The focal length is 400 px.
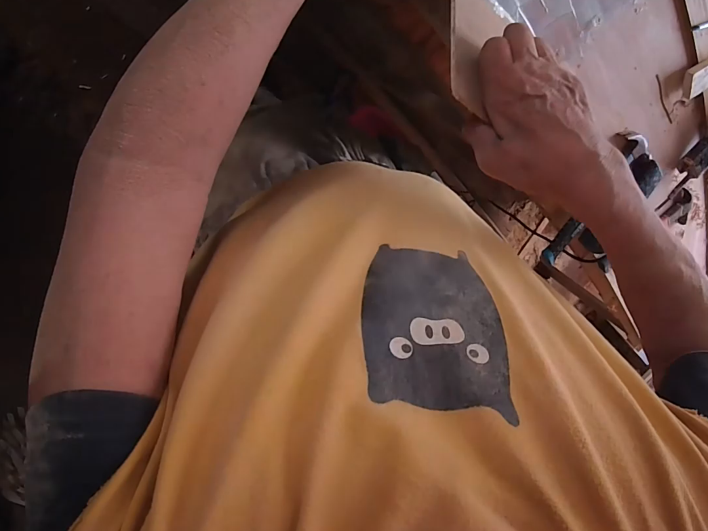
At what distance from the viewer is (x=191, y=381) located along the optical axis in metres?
0.16

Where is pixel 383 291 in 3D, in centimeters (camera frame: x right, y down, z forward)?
(1.5, 1.4, 21.1)

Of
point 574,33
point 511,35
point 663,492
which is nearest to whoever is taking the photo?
point 663,492

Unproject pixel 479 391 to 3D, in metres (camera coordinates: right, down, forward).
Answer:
(0.053, 0.057, 0.165)

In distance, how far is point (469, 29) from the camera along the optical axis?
0.29m

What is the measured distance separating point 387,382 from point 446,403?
27mm

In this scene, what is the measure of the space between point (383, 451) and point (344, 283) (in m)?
0.09

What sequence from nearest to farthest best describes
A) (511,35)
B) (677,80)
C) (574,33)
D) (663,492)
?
(663,492) < (511,35) < (574,33) < (677,80)

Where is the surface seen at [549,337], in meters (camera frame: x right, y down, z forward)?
(0.103, 0.041, 0.197)

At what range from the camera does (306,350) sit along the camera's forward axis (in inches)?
6.82

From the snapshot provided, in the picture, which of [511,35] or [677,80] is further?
[677,80]

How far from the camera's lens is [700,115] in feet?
1.81

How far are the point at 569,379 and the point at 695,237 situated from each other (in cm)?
108.1

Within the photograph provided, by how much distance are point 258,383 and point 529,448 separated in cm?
11.2

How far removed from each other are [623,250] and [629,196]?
47mm

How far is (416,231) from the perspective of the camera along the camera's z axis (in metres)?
0.26

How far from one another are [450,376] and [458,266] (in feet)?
0.27

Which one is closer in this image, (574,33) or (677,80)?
(574,33)

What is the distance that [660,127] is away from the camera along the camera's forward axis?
1.756 feet

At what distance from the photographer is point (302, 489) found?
129 millimetres

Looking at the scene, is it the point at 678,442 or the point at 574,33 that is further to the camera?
the point at 574,33

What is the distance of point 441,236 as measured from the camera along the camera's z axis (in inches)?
10.08

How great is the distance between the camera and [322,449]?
0.14m
